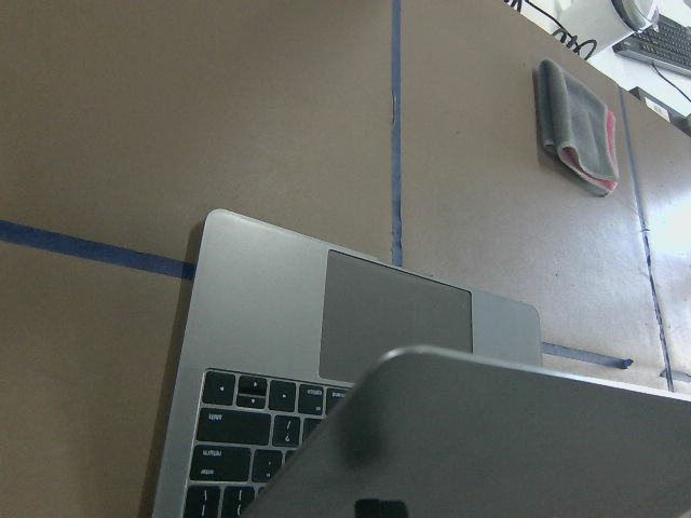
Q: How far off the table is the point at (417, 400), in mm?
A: 157 millimeters.
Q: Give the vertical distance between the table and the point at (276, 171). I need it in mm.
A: 0 millimeters.
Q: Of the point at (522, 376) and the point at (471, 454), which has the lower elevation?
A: The point at (471, 454).
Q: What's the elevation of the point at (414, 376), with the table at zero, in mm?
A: 165 millimeters.
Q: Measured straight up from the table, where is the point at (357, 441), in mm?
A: 135 millimeters.
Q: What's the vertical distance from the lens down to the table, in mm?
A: 278 millimeters.
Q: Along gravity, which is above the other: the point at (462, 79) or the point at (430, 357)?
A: The point at (430, 357).
